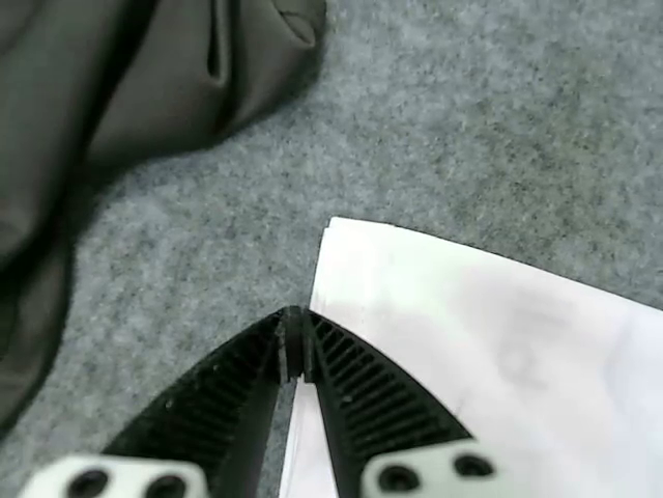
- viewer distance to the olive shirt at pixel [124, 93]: 126 millimeters
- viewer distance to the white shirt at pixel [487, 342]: 142 millimeters
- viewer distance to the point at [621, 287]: 153 millimeters
